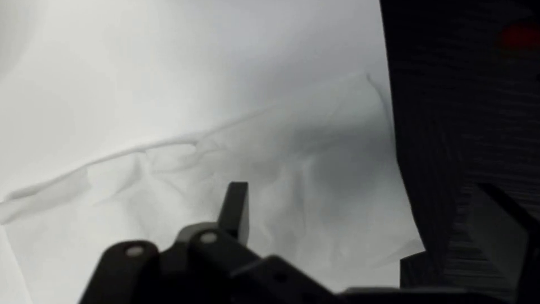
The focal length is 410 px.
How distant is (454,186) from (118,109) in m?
1.05

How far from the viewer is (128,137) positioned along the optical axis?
212 mm

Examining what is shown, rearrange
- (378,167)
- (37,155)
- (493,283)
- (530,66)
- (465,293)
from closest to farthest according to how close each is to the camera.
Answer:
(465,293) < (37,155) < (378,167) < (530,66) < (493,283)

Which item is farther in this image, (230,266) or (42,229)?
(42,229)

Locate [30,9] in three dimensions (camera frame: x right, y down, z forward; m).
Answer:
(-0.112, -0.067, 0.196)

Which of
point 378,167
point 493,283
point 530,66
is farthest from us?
point 493,283

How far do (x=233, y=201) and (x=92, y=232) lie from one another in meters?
0.12

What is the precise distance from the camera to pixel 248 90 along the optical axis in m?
0.21

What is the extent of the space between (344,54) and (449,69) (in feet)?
3.00

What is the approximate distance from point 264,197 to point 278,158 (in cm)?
2.3

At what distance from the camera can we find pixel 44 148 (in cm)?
20.8

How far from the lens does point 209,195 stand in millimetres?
223

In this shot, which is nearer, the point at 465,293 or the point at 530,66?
the point at 465,293

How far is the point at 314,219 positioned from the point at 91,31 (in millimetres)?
151

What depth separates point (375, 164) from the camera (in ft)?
0.76

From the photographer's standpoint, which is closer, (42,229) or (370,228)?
(42,229)

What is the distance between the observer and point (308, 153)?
225mm

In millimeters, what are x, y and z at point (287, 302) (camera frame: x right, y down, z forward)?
(4, 30, 83)

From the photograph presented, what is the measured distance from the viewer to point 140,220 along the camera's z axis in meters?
0.22

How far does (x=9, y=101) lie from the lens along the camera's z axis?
0.663 feet

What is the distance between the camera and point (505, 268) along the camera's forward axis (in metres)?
0.13

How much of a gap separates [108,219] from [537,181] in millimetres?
1208

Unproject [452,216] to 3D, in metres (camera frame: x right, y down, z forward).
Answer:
(0.494, 0.174, 1.106)
